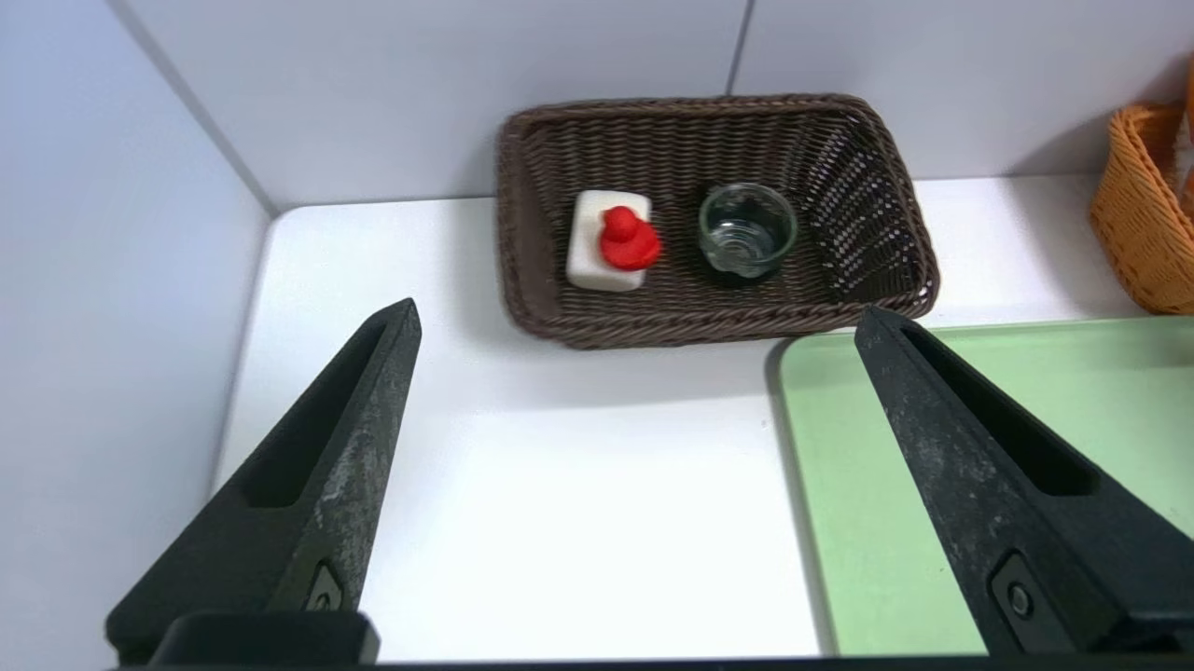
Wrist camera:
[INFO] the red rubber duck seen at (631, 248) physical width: 44 mm.
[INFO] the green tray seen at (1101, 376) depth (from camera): 476 mm.
